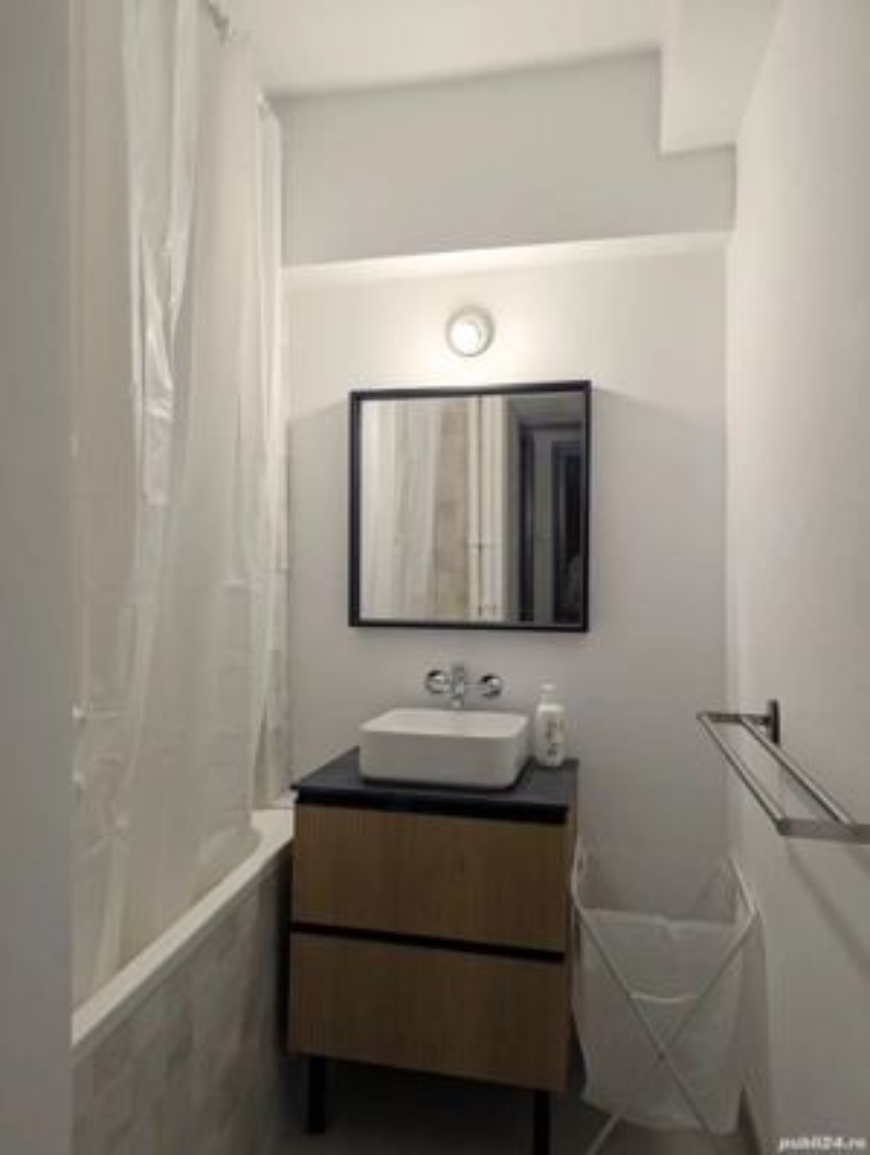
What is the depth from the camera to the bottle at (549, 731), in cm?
206.0
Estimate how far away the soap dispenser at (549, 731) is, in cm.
206.0
